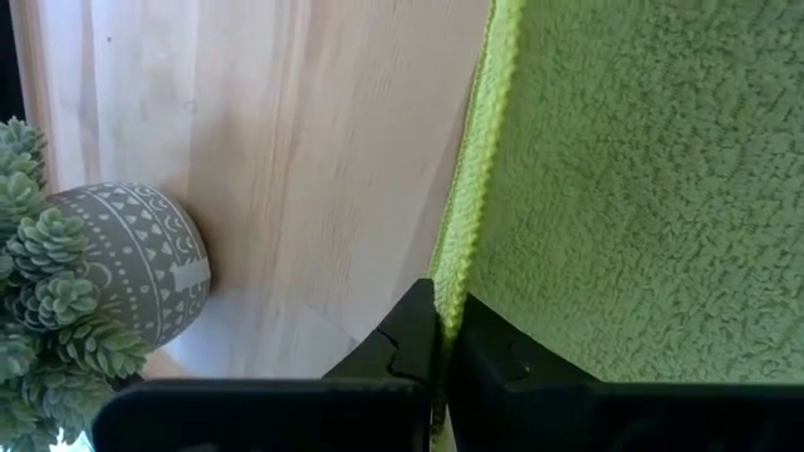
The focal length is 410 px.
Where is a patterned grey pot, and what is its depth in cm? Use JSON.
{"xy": [146, 268], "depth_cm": 18.8}
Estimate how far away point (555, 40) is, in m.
0.11
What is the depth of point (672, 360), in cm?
12.1
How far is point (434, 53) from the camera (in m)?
0.13
